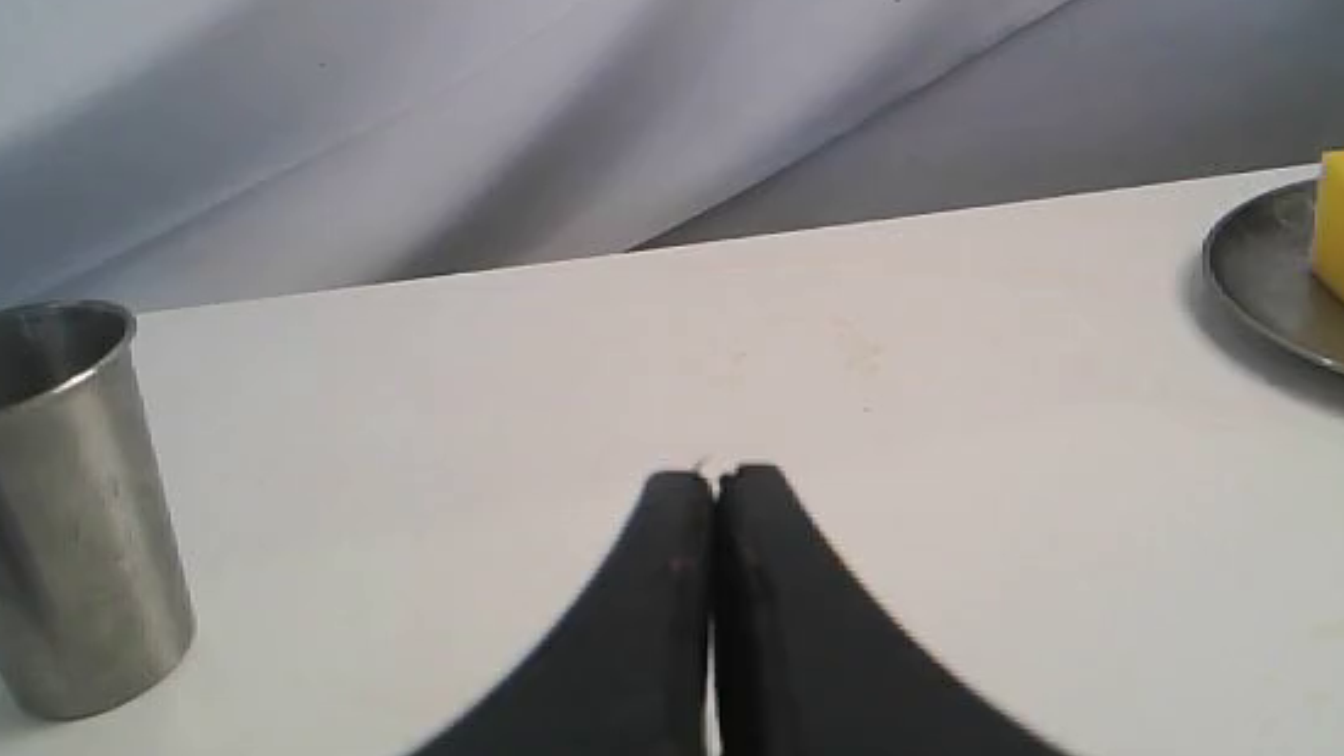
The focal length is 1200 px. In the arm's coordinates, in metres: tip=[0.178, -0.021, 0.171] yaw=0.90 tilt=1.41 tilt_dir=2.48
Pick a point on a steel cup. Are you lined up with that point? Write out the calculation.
Steel cup: pixel (62, 498)
Spot straight below the gripper: below the picture
Offset right in the picture ≈ -0.204 m
Offset up in the picture ≈ 0.193 m
Picture right, in the arm's axes = (cos(yaw), sin(yaw)) = (cos(0.90), sin(0.90)) = (0.622, 0.783)
Picture up, in the arm's axes = (-sin(yaw), cos(yaw)) = (-0.783, 0.622)
Move = offset right × picture right + offset up × picture up = -0.204 × (0.622, 0.783) + 0.193 × (-0.783, 0.622) = (-0.278, -0.040) m
Goal = tip + move = (0.178, -0.021) + (-0.278, -0.040) = (-0.100, -0.061) m
Distance to move = √((-0.278)² + (-0.040)²) = 0.281 m
Lined up (within 0.02 m)? 0.281 ≥ 0.02, so no
